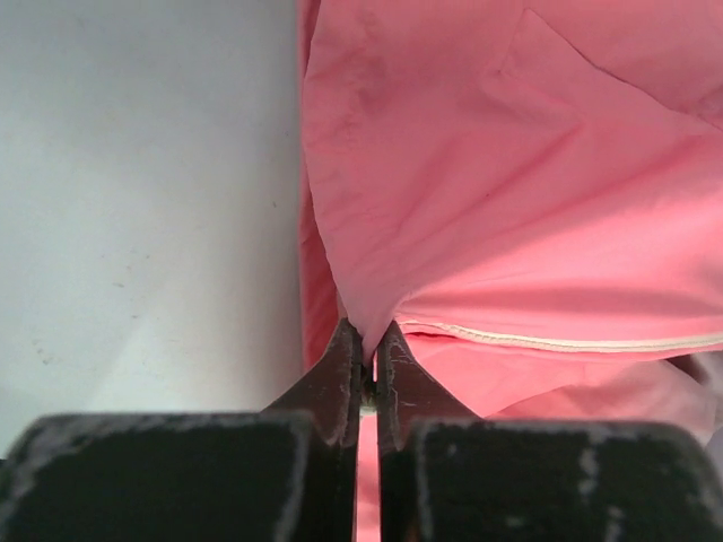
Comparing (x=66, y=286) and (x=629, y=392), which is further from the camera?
(x=629, y=392)

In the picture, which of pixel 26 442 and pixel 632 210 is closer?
pixel 26 442

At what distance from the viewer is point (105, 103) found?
0.17 m

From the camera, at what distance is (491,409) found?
1.083 ft

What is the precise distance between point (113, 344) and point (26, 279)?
42mm

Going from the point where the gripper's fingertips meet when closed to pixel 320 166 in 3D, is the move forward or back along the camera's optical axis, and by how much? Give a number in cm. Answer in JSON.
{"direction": "forward", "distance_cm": 5.1}

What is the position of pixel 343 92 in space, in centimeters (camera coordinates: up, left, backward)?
(7.5, 0.7, -20.4)

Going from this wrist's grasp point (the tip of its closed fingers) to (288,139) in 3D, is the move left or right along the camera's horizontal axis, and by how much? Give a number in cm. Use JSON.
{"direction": "left", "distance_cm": 3.3}

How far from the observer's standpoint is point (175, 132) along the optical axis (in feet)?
0.60

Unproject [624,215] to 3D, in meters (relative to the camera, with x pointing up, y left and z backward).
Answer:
(0.029, -0.134, -0.242)

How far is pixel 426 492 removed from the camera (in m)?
0.03

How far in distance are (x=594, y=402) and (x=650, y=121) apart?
0.662 feet

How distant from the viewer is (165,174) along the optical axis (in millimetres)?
187

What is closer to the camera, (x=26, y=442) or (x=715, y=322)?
(x=26, y=442)

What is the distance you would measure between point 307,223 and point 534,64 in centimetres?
14.0

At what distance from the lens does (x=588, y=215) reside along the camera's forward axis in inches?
9.27

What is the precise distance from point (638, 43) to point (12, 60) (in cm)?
29.3

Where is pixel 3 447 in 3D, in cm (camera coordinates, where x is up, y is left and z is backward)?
(-7.0, 14.2, -19.6)

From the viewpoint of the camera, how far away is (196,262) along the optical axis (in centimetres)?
20.7

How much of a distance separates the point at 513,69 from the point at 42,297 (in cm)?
22.8

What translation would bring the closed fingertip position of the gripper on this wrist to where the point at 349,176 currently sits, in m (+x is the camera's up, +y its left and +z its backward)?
(0.057, 0.007, -0.054)

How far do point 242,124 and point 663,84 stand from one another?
0.25m

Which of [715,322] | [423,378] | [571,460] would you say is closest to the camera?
[571,460]

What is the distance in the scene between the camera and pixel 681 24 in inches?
10.53

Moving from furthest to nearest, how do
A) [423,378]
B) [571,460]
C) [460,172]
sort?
[460,172], [423,378], [571,460]

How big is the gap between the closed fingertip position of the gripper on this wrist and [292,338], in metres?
0.11

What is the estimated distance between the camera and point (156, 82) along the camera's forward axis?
0.17 m
